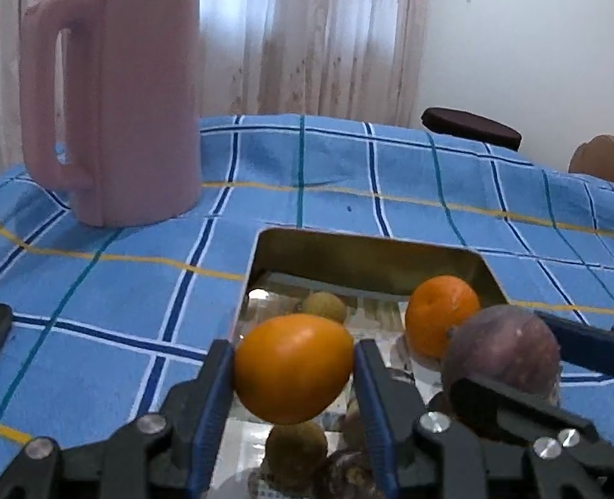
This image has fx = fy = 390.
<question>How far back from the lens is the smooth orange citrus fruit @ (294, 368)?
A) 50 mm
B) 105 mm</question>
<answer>B</answer>
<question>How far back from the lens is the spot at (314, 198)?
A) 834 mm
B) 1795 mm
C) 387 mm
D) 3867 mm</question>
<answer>C</answer>
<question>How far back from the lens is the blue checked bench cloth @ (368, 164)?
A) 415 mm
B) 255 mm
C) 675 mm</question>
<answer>A</answer>
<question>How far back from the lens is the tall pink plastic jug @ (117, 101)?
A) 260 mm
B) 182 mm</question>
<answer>A</answer>
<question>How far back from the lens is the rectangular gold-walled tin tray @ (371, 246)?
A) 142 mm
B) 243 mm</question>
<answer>B</answer>
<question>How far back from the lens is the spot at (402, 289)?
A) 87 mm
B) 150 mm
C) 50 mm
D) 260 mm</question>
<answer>D</answer>
